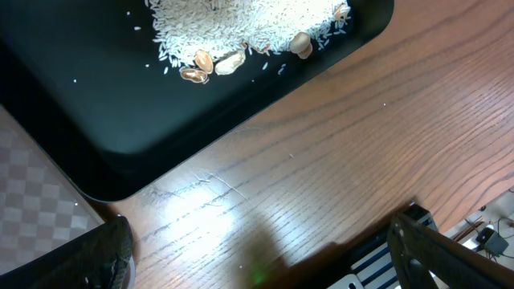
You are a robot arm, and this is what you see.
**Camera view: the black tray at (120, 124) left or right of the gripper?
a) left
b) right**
a

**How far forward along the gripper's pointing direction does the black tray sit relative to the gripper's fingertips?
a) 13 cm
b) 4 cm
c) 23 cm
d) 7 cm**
a

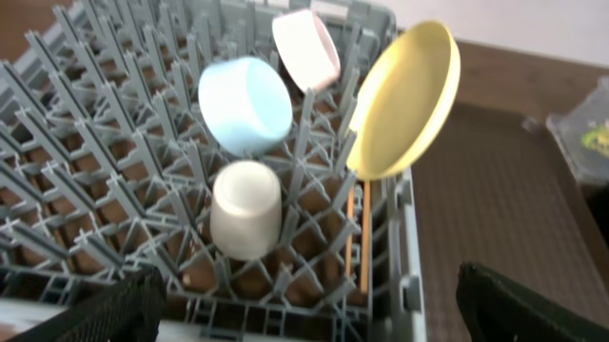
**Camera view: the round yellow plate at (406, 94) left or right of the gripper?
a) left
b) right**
b

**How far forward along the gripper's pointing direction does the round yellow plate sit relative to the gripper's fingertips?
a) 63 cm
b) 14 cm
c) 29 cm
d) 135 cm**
c

